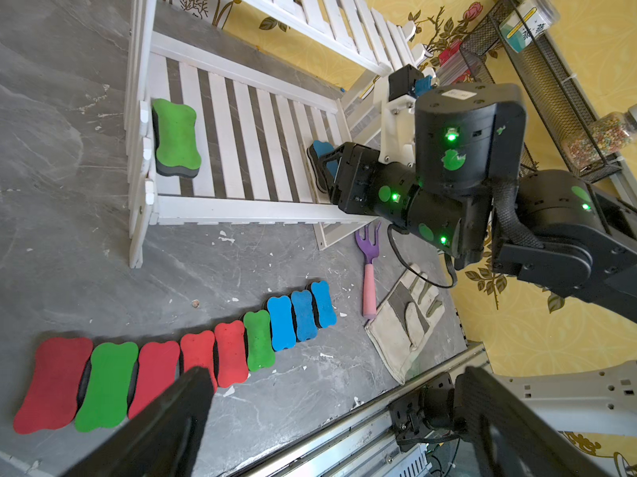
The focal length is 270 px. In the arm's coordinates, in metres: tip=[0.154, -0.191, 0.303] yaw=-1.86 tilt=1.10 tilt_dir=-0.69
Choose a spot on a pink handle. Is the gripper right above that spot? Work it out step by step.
Pink handle: pixel (368, 285)
Going straight down, the gripper lands at: (175, 383)
Gap right in the picture ~ 0.306 m
Gap up in the picture ~ 0.162 m
Picture right, in the arm's axes = (cos(yaw), sin(yaw)) = (cos(-1.86), sin(-1.86)) = (-0.285, -0.958)
Picture up, in the arm's axes = (-sin(yaw), cos(yaw)) = (0.958, -0.285)
Move = gap right * picture right + gap up * picture up = 0.306 * (-0.285, -0.958) + 0.162 * (0.958, -0.285) = (0.068, -0.339) m
Goal = tip + move = (0.154, -0.191) + (0.068, -0.339) = (0.222, -0.530) m
Length of the move = sqrt(0.068**2 + (-0.339)**2) = 0.346 m
Lined up (within 0.02 m)? 0.346 >= 0.02, so no
